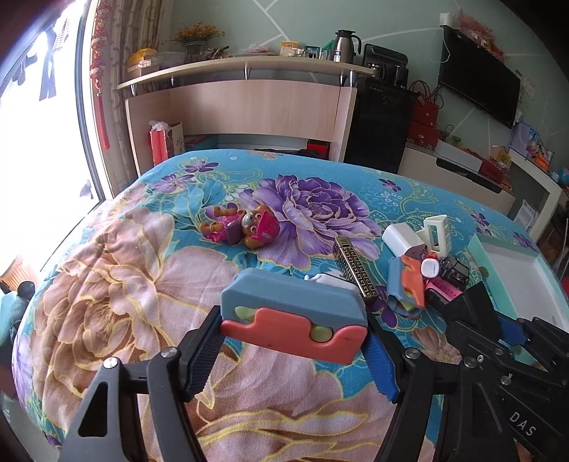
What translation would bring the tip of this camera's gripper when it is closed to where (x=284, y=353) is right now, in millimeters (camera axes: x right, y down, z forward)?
(-3, 43, 22)

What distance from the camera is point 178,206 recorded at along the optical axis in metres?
0.270

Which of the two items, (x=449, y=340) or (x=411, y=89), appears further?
(x=411, y=89)

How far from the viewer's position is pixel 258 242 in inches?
9.16

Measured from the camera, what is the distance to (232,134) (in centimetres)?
151.1

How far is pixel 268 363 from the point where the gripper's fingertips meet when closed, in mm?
53

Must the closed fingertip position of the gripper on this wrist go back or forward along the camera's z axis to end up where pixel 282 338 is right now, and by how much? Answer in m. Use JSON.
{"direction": "back", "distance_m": 0.036}

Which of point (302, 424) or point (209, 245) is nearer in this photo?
point (302, 424)

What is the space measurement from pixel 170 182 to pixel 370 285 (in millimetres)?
339

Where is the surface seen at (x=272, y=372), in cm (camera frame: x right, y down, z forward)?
(-1.2, 8.8, 14.1)

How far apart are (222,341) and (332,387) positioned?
0.091 meters

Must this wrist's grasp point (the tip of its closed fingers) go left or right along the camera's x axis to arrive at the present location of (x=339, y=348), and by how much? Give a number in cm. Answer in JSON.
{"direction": "right", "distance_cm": 2.4}

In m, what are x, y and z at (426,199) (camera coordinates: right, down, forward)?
(0.275, -0.102, 0.366)

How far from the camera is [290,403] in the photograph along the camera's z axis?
0.409 ft

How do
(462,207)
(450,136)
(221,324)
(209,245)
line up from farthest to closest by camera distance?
1. (450,136)
2. (462,207)
3. (209,245)
4. (221,324)

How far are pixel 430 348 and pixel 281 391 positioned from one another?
138 millimetres

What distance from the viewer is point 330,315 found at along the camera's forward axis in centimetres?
8.9

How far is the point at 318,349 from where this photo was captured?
94 mm

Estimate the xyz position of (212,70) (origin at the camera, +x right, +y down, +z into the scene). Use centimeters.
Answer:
(-53.6, -126.5, 106.7)

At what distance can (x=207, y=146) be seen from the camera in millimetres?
1427

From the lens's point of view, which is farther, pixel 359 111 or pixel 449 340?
pixel 359 111

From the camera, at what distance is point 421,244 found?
235 millimetres

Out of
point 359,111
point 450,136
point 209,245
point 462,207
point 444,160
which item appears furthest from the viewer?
point 450,136

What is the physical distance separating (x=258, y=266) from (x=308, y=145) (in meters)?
1.402

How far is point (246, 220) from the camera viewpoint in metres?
0.224

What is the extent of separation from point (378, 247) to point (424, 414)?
233 mm

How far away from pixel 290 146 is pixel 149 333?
1.614m
